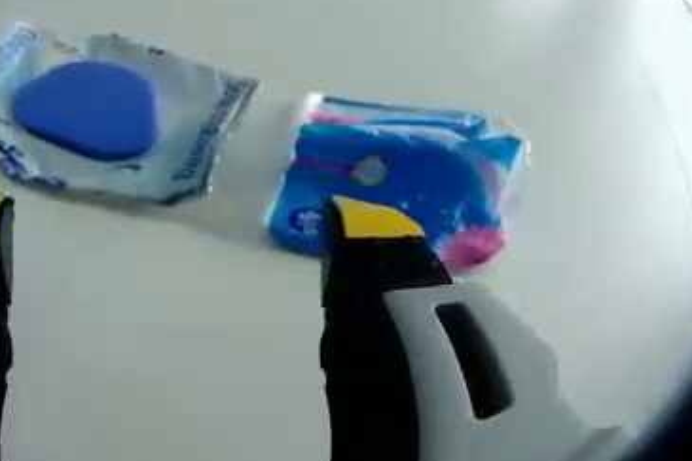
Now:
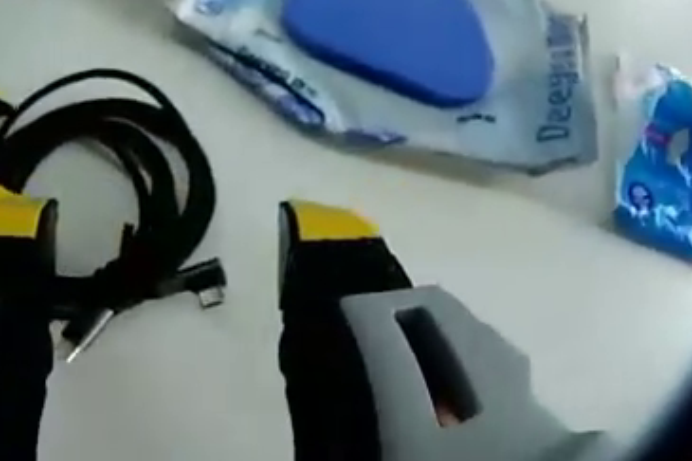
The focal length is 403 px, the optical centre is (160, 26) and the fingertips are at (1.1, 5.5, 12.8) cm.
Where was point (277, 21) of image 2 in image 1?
[9, 109]
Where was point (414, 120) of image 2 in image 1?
[84, 170]
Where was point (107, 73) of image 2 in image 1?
out of view
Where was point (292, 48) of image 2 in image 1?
[16, 127]
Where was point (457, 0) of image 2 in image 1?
[139, 84]
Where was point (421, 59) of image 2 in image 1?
[97, 129]
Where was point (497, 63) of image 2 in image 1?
[159, 126]
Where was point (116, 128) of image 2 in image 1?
out of view
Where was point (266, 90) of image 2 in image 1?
out of view
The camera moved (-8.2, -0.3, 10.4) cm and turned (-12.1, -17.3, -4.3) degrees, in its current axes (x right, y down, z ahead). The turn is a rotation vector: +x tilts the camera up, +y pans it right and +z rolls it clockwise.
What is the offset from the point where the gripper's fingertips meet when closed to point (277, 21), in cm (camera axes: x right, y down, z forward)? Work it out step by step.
Same point in image 1: (9, 109)
Lens distortion: too large to triangulate
Depth ~ 19.5 cm
Right of the camera = (x - centre x) * depth / focal length = (277 - 160) * 19.5 / 403 = 5.7 cm
Down from the camera = (y - centre y) * depth / focal length = (21 - 26) * 19.5 / 403 = -0.2 cm
From the fingertips = (right, down, depth) - fingertips = (5.7, -0.2, 19.5) - (1.1, 5.5, 12.8) = (4.6, -5.7, 6.7) cm
Between the fingers? no
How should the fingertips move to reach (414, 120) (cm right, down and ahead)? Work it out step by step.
Same point in image 1: (84, 170)
Lens distortion: too large to triangulate
Depth ~ 13.6 cm
Right of the camera ~ 10.2 cm
Down from the camera ~ 3.8 cm
From the fingertips = (right, down, depth) - fingertips = (10.2, 3.8, 13.6) - (1.1, 5.5, 12.8) = (9.1, -1.7, 0.8) cm
Between the fingers? no
